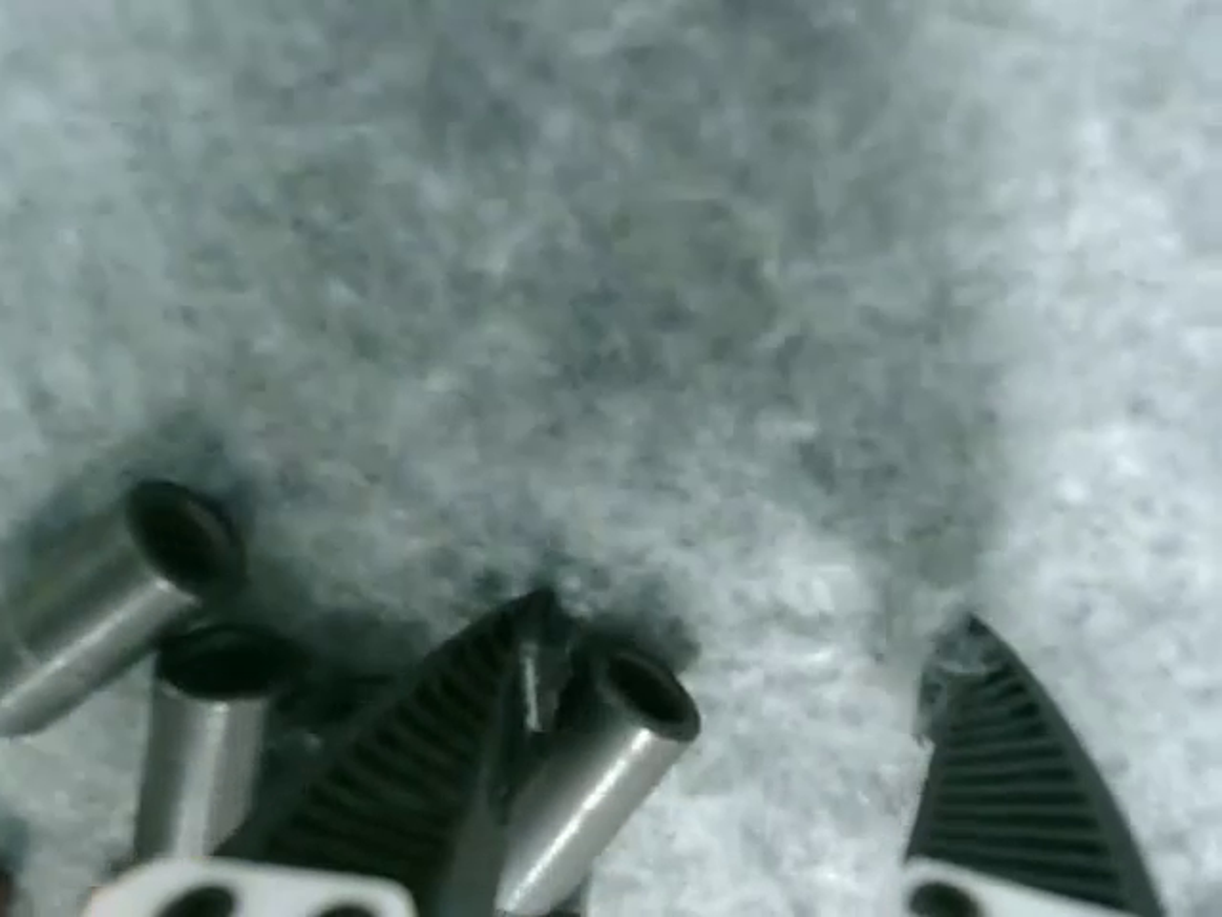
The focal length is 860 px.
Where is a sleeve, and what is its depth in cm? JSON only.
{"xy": [583, 772], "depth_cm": 10.7}
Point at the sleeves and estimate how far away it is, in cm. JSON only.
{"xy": [96, 595], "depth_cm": 9.8}
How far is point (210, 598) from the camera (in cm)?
10.5
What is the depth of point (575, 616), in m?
0.111
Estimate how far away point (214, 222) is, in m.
0.095
